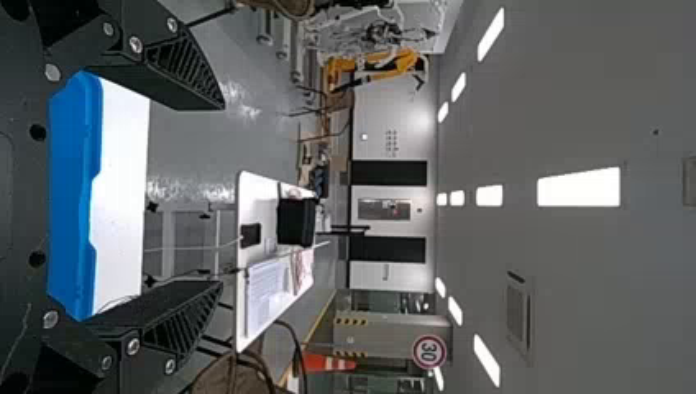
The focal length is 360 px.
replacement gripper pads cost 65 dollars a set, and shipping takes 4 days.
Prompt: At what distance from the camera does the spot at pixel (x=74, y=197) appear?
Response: 39 centimeters

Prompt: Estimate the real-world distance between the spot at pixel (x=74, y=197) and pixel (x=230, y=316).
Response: 249 centimeters

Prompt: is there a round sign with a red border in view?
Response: yes, there is one

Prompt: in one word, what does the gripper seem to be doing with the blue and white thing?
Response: holding

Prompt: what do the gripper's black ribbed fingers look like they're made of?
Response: they look like they're made of black plastic.

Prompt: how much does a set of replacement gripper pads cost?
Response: a set costs 65 dollars.

